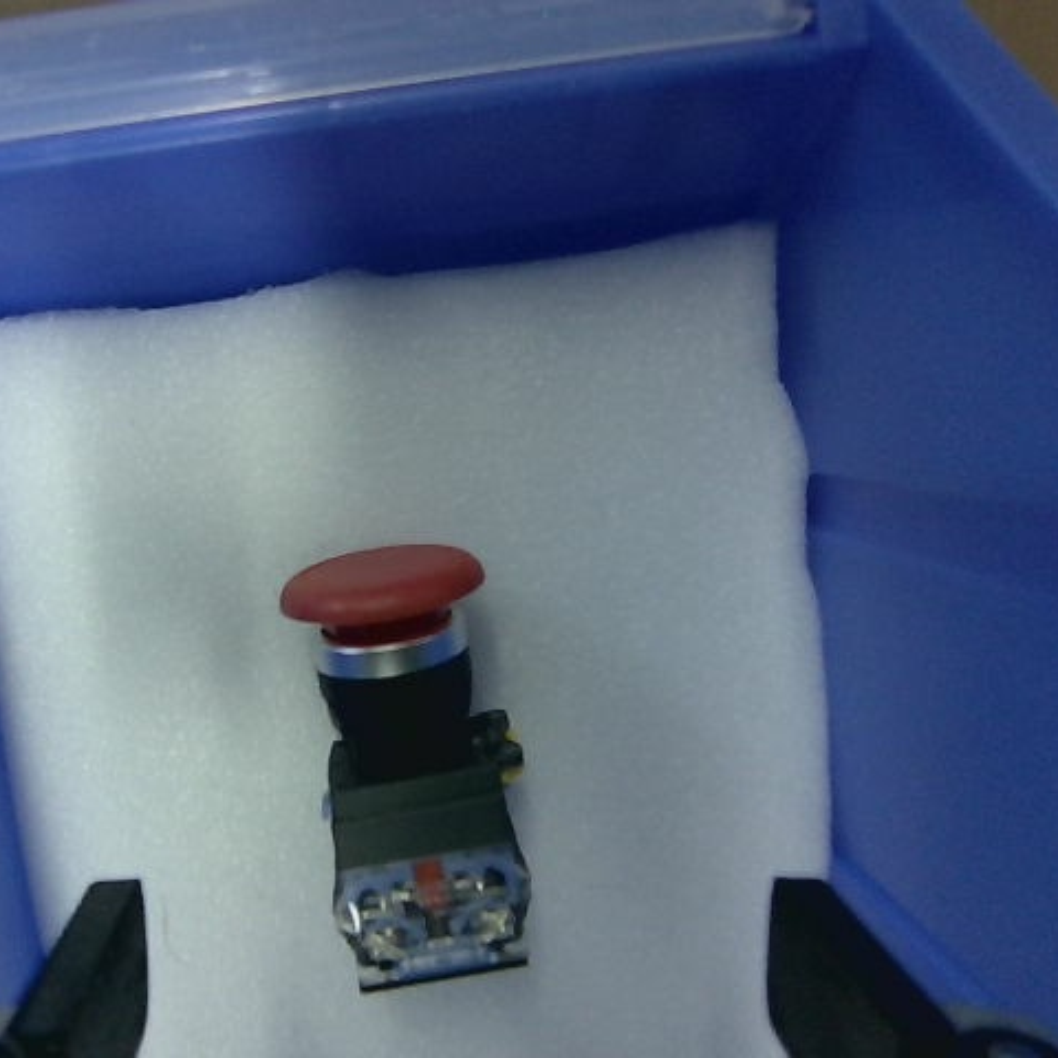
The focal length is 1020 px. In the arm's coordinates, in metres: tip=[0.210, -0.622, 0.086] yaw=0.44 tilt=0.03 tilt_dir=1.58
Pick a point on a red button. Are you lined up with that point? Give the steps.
Red button: pixel (384, 594)
Spot straight below the gripper: (454, 833)
Error right in the image ≈ -0.012 m
Error up in the image ≈ 0.045 m
Image right, in the arm's axes = (cos(yaw), sin(yaw)) = (cos(0.44), sin(0.44)) = (0.905, 0.426)
Image up, in the arm's axes = (-sin(yaw), cos(yaw)) = (-0.426, 0.905)
Move = error right × image right + error up × image up = -0.012 × (0.905, 0.426) + 0.045 × (-0.426, 0.905) = (-0.030, 0.036) m
New position = tip + move = (0.210, -0.622) + (-0.030, 0.036) = (0.180, -0.586) m
Length of the move = √((-0.030)² + 0.036²) = 0.047 m
Lined up (within 0.02 m)? 0.047 ≥ 0.02, so no
